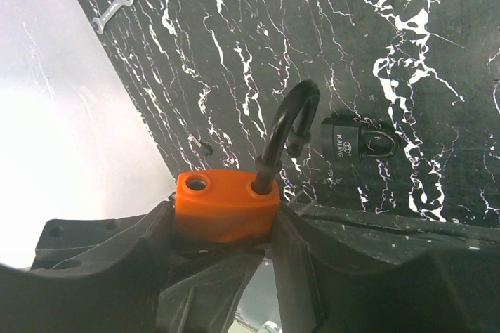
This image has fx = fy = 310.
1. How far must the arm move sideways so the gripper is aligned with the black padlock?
15.8 centimeters to the right
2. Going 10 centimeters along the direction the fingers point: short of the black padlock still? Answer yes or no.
yes
